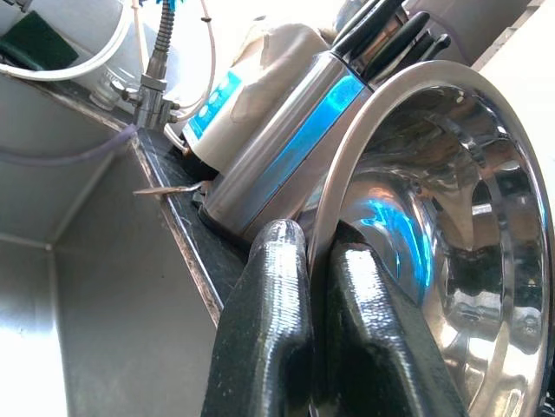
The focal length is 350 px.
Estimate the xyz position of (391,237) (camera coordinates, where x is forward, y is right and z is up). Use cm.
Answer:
(16.4, 5.3, -1.5)

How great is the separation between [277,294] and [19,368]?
446 mm

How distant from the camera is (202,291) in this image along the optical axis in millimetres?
300

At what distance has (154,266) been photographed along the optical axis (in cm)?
35.2

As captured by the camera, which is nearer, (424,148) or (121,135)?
(424,148)

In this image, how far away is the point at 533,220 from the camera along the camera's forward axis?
0.161 meters

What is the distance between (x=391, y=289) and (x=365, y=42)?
375 mm

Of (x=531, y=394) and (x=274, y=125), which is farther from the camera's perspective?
(x=274, y=125)

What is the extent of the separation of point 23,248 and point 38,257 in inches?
0.92

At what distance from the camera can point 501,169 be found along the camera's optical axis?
16.0 cm

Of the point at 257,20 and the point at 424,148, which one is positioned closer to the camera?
the point at 424,148

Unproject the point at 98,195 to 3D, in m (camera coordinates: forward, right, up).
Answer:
(0.478, -0.254, 0.017)

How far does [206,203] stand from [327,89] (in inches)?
7.40

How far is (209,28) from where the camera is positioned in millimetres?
395

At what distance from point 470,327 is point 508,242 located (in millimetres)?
46

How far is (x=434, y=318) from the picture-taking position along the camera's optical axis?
0.556 ft

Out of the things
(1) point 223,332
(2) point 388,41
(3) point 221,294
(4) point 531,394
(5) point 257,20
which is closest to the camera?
(1) point 223,332

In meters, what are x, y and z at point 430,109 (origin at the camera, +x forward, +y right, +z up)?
(0.133, 0.058, 0.038)

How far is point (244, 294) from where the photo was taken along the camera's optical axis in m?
0.066

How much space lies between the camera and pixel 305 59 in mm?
436

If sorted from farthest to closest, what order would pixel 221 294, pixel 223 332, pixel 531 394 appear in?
1. pixel 221 294
2. pixel 531 394
3. pixel 223 332

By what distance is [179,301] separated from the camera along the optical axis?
31.4cm

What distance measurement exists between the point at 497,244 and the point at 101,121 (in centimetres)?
47.0
